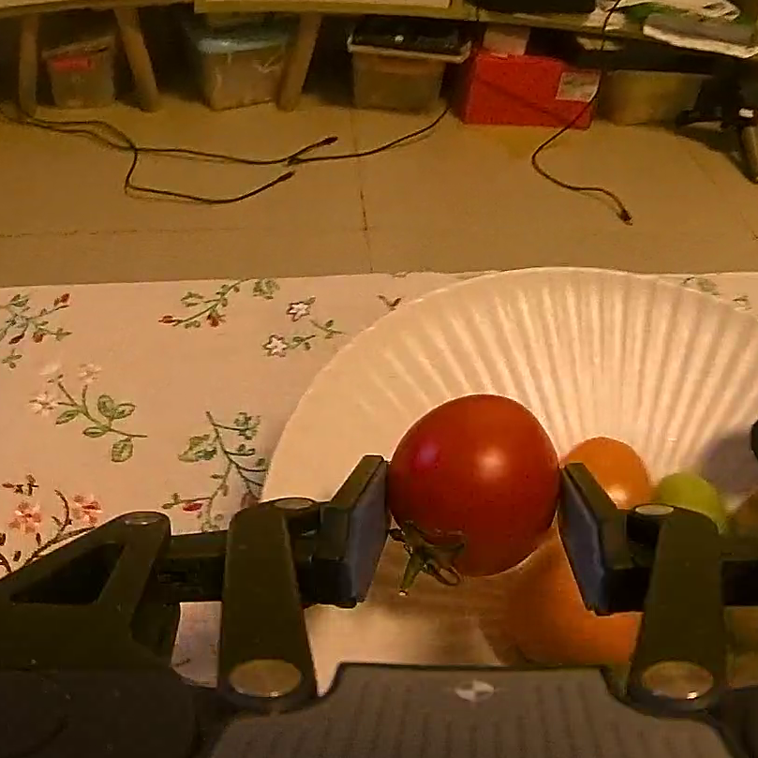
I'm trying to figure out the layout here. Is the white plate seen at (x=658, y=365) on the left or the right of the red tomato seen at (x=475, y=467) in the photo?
right
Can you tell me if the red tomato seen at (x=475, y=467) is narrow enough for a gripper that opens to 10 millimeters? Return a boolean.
False
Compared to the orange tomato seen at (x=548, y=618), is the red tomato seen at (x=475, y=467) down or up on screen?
up
